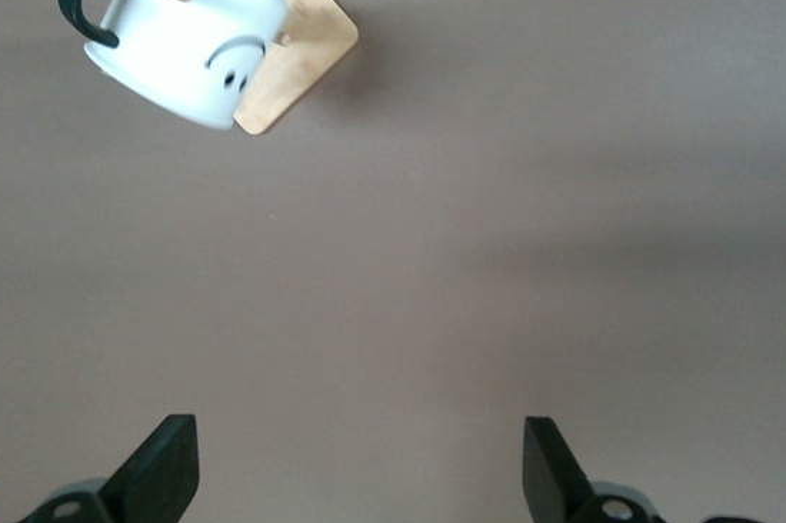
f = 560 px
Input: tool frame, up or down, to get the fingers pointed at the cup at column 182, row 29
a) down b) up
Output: b) up
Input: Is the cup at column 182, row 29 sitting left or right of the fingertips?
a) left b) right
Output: a) left
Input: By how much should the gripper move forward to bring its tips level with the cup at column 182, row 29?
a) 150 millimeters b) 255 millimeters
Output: a) 150 millimeters
